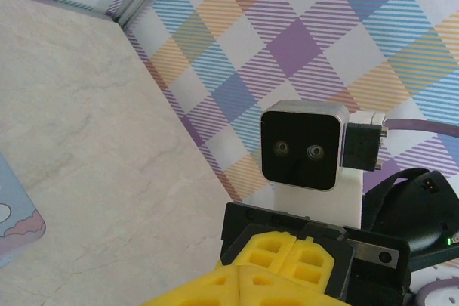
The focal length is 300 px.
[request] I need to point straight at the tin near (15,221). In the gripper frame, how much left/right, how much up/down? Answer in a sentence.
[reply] The in-plane displacement from the gripper axis to the tin near (15,221) amounts to 19.9 cm to the left and 8.5 cm down.
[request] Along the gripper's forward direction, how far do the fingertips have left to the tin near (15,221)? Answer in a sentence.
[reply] Ignoring sideways offset, the tin near (15,221) is ahead of the fingertips along the approach axis by 14.8 cm.
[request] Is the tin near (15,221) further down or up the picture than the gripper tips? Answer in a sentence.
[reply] In the picture, the tin near (15,221) appears further up.
